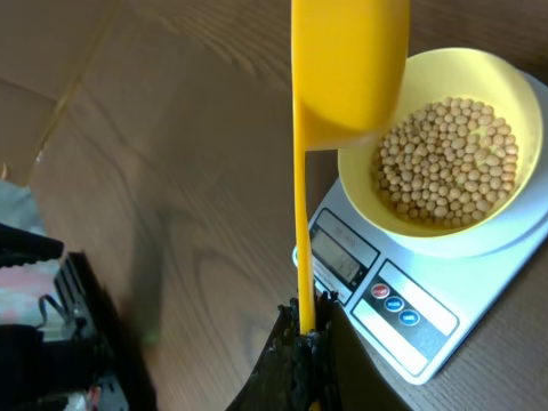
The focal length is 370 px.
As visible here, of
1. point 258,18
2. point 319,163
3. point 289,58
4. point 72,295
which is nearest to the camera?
point 319,163

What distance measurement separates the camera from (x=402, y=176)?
0.822ft

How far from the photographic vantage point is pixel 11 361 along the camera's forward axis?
400 mm

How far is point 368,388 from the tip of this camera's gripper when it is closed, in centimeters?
3.7

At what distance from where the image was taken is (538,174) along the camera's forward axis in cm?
21.2

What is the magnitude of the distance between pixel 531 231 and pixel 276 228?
0.228 meters

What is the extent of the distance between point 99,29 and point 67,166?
29.6 cm

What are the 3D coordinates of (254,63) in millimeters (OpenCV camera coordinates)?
(-24, -178, 464)

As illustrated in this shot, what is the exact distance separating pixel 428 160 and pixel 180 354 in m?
0.345

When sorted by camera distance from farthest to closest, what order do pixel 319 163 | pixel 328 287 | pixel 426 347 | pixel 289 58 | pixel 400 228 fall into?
1. pixel 289 58
2. pixel 319 163
3. pixel 328 287
4. pixel 426 347
5. pixel 400 228

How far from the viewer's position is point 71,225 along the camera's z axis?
2.229 feet

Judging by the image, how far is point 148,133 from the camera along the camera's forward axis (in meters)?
0.586

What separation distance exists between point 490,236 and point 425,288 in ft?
0.191

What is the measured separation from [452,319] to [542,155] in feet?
0.388

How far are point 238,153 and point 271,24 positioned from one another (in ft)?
0.554

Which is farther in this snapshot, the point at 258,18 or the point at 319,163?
the point at 258,18

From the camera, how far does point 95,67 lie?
0.778 m

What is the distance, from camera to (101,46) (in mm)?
786

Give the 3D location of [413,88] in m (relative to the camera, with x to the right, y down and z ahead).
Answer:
(0.097, -0.081, 0.248)

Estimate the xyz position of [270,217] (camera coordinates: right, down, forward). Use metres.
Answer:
(-0.003, 0.013, 0.391)

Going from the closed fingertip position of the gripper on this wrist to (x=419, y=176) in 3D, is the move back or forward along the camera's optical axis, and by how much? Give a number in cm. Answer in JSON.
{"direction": "forward", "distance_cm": 15.0}

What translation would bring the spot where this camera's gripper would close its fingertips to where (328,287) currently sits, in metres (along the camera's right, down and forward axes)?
(0.039, 0.035, 0.217)

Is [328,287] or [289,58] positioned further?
[289,58]

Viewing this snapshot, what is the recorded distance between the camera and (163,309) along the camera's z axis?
0.467 metres

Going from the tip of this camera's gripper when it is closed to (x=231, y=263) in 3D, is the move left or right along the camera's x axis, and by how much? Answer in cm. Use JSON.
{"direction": "left", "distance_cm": 5.3}

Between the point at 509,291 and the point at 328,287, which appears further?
the point at 328,287

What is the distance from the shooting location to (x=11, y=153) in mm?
839
